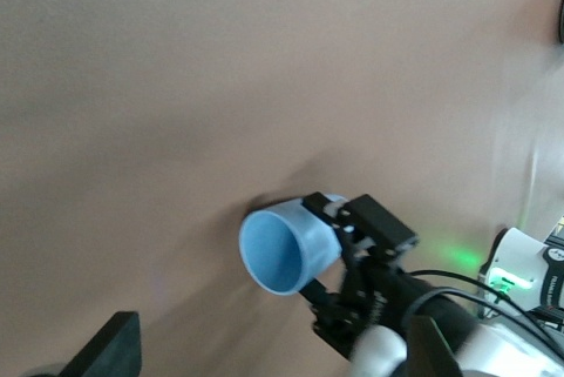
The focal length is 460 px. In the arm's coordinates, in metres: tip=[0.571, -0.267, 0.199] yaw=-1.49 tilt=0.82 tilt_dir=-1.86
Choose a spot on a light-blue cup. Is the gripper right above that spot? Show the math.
Light-blue cup: at (303, 251)
Going straight down, the gripper lands at: (67, 191)
Error right in the image ≈ 0.153 m
Error up in the image ≈ -0.084 m
Image right, in the arm's axes = (cos(yaw), sin(yaw)) = (cos(-1.49), sin(-1.49)) = (0.081, -0.997)
Image up, in the arm's axes = (-sin(yaw), cos(yaw)) = (0.997, 0.081)
Move = error right × image right + error up × image up = 0.153 × (0.081, -0.997) + (-0.084) × (0.997, 0.081) = (-0.071, -0.159) m
New position = tip + move = (0.571, -0.267) + (-0.071, -0.159) = (0.500, -0.426) m
Length of the move = √((-0.071)² + (-0.159)²) = 0.174 m
Lined up (within 0.02 m)? 0.174 ≥ 0.02, so no
